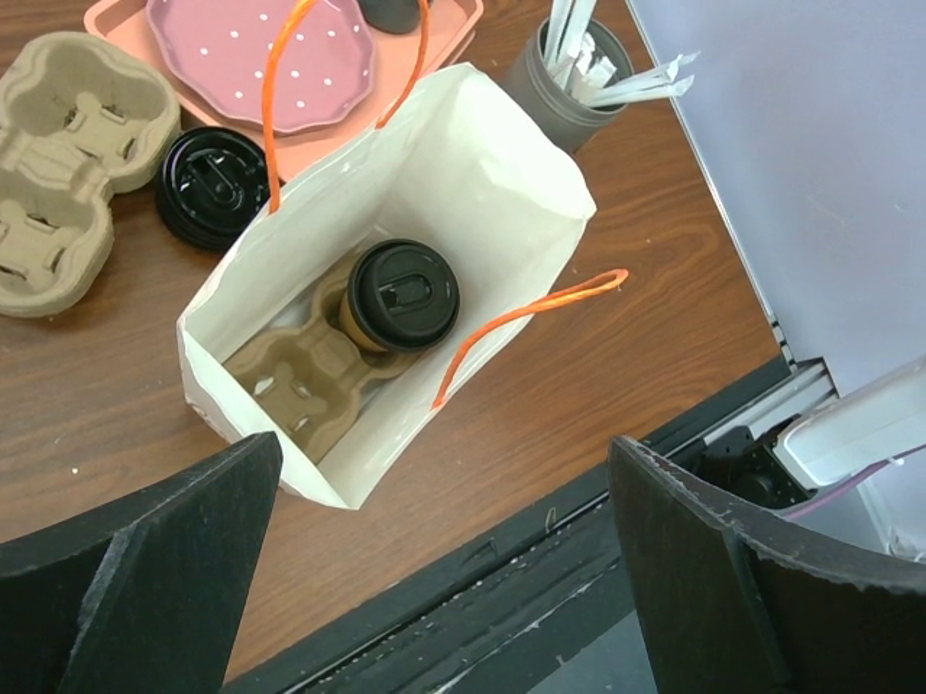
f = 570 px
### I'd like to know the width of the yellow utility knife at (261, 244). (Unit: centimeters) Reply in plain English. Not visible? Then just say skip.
skip

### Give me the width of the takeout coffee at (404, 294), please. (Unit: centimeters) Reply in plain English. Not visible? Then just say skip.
8.6 centimeters

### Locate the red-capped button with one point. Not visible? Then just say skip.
skip

